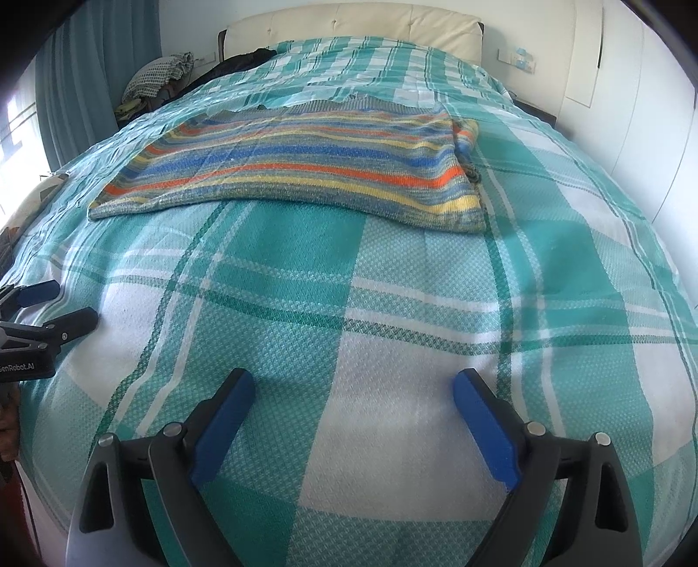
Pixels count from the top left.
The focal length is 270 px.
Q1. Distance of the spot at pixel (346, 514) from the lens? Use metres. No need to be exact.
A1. 0.06 m

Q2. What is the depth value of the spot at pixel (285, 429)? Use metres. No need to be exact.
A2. 0.08 m

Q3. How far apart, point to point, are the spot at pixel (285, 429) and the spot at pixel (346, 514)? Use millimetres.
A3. 34 mm

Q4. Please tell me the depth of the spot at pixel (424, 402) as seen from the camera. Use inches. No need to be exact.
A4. 3 in

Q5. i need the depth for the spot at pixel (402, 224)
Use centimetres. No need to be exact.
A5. 14 cm

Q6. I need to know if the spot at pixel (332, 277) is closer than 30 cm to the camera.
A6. Yes

